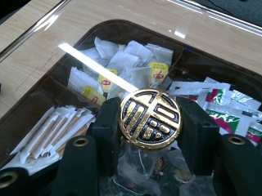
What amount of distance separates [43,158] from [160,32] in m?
0.271

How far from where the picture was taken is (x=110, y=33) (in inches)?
10.50

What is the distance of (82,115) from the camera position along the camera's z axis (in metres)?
0.220

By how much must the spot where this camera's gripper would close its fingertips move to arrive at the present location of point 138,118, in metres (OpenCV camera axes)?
(-0.006, 0.004, -0.024)

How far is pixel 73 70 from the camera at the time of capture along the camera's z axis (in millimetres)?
235

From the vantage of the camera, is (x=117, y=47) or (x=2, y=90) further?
(x=2, y=90)

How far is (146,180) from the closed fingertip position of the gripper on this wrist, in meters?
0.093

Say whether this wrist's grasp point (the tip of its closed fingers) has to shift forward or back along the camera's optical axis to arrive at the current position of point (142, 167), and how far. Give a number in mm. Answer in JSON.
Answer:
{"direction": "forward", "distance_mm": 58}

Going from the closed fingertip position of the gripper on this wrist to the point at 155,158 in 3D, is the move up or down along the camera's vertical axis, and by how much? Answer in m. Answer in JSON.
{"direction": "down", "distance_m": 0.052}

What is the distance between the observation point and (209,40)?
0.305m

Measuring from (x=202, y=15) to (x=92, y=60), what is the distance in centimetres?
23.4

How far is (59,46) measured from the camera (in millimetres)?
324

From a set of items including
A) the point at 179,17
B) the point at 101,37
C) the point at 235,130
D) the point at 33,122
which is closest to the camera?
the point at 235,130

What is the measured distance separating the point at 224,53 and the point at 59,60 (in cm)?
25.4

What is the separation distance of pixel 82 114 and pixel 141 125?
15.0 centimetres

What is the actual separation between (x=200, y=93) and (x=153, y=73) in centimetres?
6.3

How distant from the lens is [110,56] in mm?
252

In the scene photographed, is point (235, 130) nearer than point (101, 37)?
Yes

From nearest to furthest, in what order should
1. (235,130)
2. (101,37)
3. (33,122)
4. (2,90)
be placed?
(235,130)
(33,122)
(101,37)
(2,90)

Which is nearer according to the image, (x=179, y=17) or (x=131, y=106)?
(x=131, y=106)

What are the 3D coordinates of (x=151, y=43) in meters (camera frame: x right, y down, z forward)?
(0.029, -0.077, 0.252)

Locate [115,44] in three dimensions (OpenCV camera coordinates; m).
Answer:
(-0.023, -0.083, 0.276)

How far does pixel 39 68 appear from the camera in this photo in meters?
0.306

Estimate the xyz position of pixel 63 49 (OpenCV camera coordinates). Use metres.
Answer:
(-0.121, -0.088, 0.321)

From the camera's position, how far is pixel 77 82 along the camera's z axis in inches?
9.20

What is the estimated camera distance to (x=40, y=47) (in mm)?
328

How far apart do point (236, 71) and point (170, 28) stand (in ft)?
0.527
